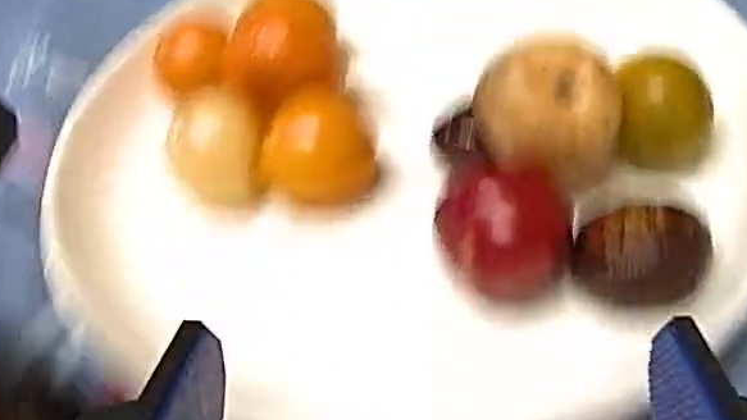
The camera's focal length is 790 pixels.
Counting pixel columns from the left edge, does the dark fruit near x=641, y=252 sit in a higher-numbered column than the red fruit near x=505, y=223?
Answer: Yes.
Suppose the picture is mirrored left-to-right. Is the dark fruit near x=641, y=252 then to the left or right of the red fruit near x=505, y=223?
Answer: Left.
